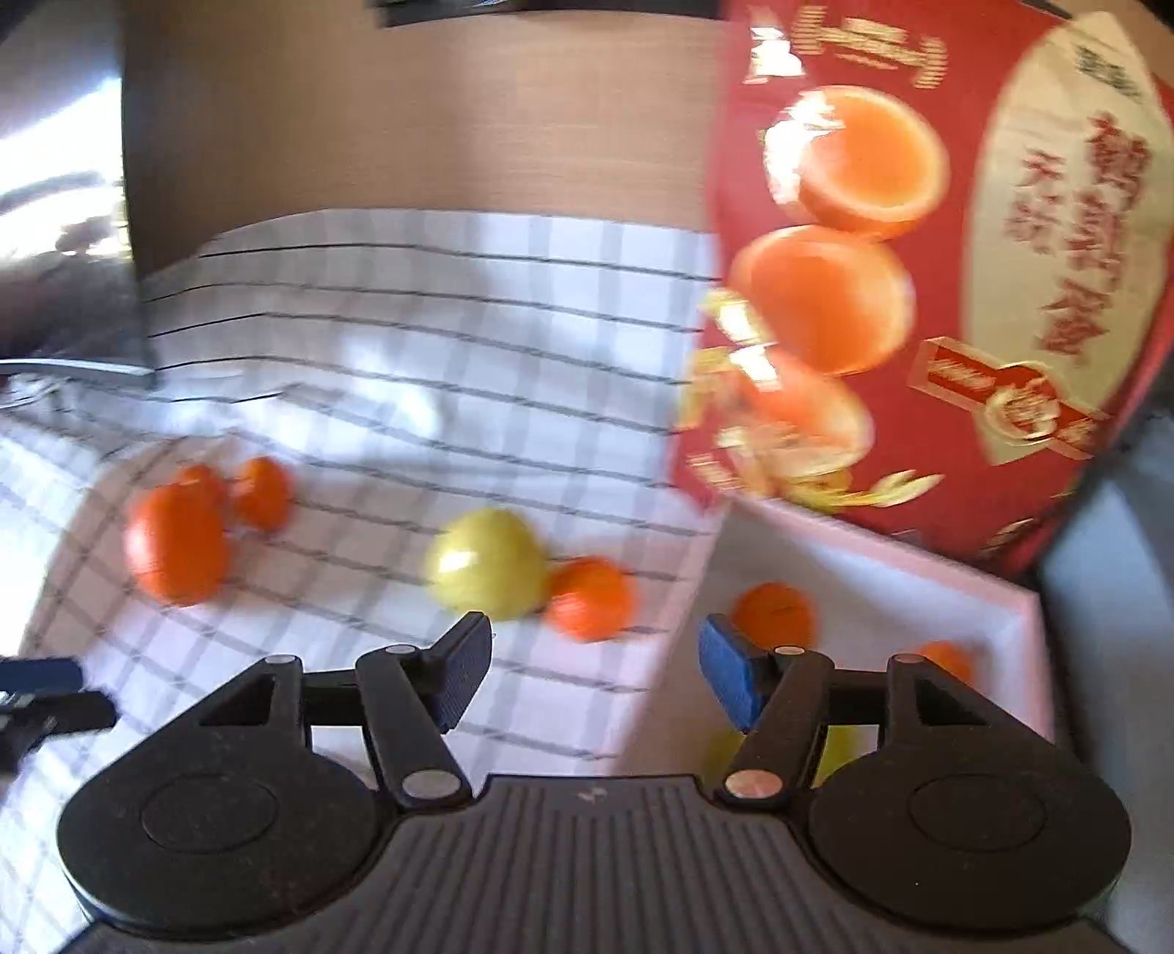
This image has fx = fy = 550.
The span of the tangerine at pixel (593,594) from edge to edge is 4 centimetres.
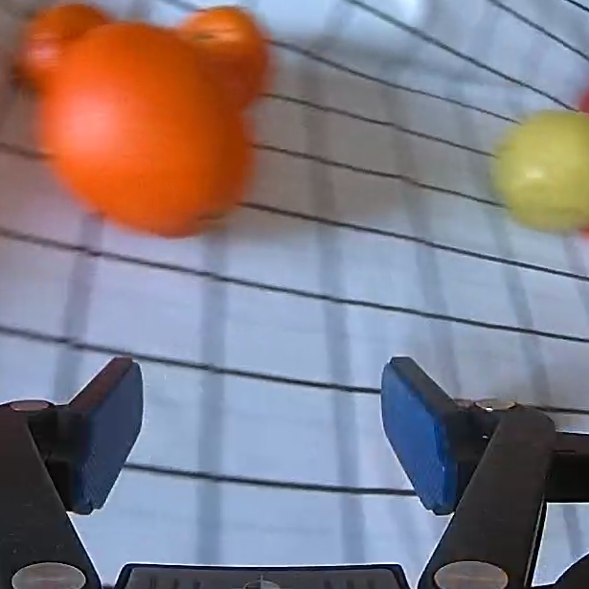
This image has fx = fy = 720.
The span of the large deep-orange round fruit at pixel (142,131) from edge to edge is 6 centimetres.
